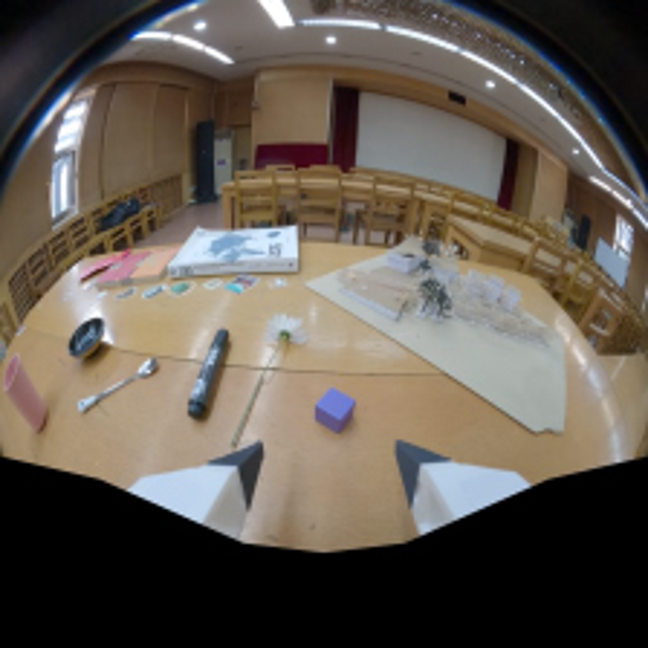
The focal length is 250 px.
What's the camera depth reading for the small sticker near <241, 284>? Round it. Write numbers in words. Forty-five centimetres
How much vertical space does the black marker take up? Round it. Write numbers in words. Two centimetres
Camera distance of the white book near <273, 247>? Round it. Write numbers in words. Fifty-two centimetres
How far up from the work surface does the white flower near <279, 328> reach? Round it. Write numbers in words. Three centimetres
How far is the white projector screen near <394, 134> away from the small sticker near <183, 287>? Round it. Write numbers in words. Six hundred seventy-six centimetres
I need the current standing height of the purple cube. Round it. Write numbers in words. Three centimetres
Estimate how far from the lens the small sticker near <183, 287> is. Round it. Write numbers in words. Forty-four centimetres
